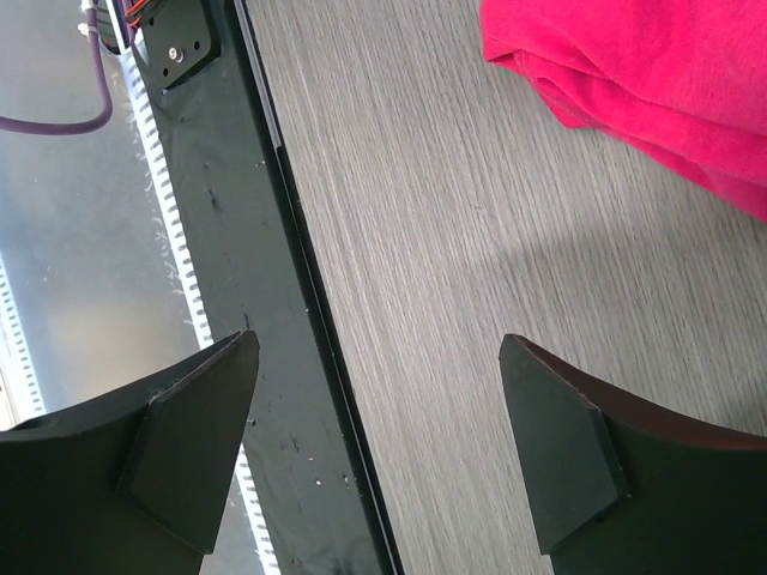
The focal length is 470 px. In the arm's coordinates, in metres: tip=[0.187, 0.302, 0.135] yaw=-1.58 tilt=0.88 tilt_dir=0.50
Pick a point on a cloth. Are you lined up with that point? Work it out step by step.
Cloth: pixel (666, 74)
Where the gripper would land if it went straight down: (495, 293)
Error right in the picture ≈ 0.074 m
Error up in the picture ≈ 0.091 m
Picture right, in the arm's axes = (cos(yaw), sin(yaw)) = (cos(-1.58), sin(-1.58)) = (-0.009, -1.000)
Picture up, in the arm's axes = (-sin(yaw), cos(yaw)) = (1.000, -0.009)
Move = error right × picture right + error up × picture up = 0.074 × (-0.009, -1.000) + 0.091 × (1.000, -0.009) = (0.090, -0.075) m
New position = tip + move = (0.187, 0.302) + (0.090, -0.075) = (0.277, 0.227) m
Length of the move = √(0.090² + (-0.075)²) = 0.117 m
Lined up (within 0.02 m)? 0.117 ≥ 0.02, so no
